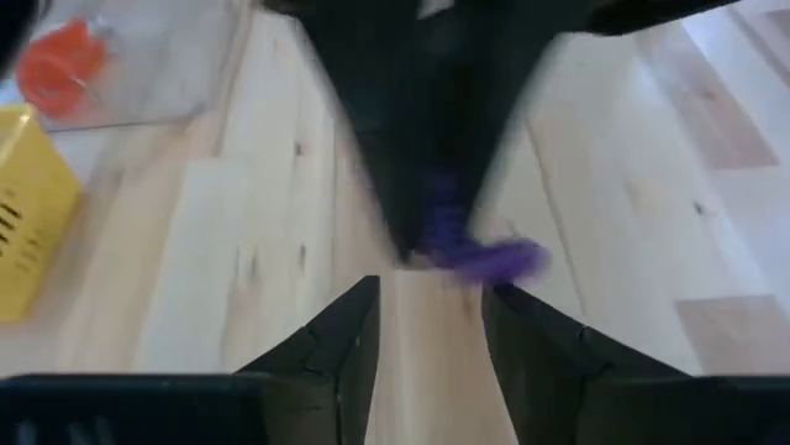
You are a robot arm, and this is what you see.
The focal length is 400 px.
**Question:** Move the end effector until it points at the yellow tray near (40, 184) — how far in each direction, sideways and vertical, in cm? Round it. Tell me briefly.
**Answer:** 21 centimeters left and 0 centimeters up.

**Question:** After a 8 centimeters push forward along its pointing axis, is the end effector still shy of the yellow tray? (yes/no)
**Answer:** yes

